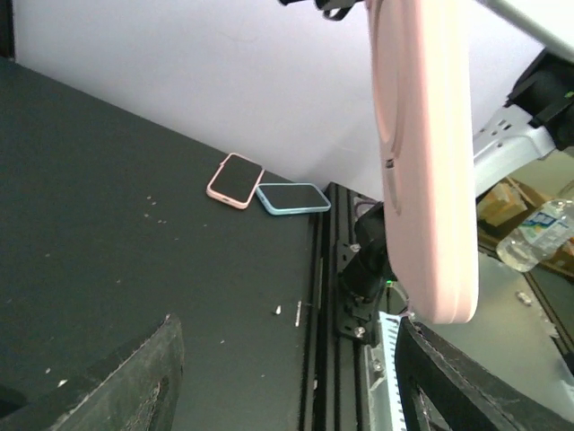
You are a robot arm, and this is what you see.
1. What's the z-distance of the spot at pixel (360, 365) from the camera?
0.466 meters
2. From the camera, how far is the spot at pixel (408, 90)?
0.080 meters
3. i need the depth for the spot at pixel (235, 30)
0.650 meters
4. So how far away from us is the spot at pixel (108, 294) in this picture?
0.398 meters
5. Quick sanity check: the spot at pixel (439, 146) more than 0.1 meters out from the camera?
No
6. Does the camera see the spot at pixel (439, 239) at a greater distance than the spot at pixel (286, 398)?
No
